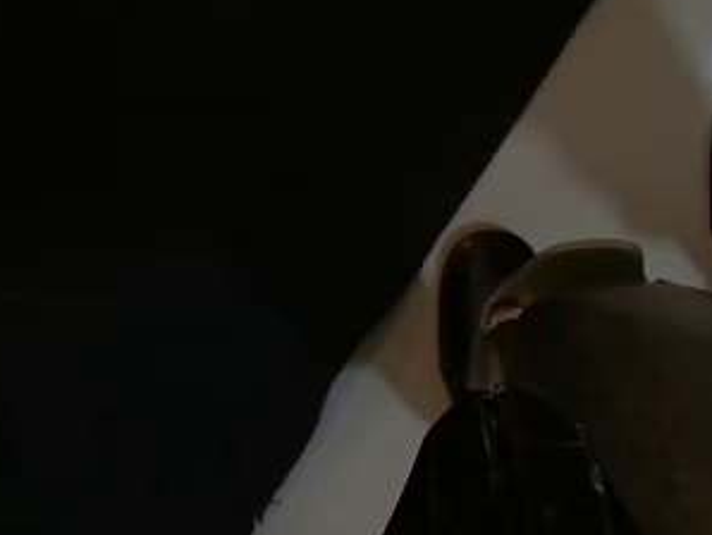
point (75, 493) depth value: 59.9 cm
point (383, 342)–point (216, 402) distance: 10.9 cm
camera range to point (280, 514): 62.3 cm
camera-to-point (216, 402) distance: 60.2 cm
